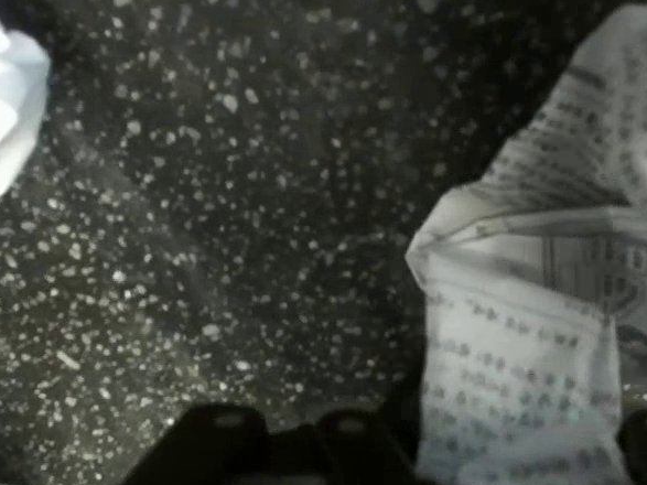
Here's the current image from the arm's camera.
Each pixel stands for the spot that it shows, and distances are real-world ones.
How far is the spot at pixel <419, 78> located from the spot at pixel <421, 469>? 2.8 in.
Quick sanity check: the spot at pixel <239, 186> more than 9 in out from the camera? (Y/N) N.
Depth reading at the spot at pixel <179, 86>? 6.4 in.
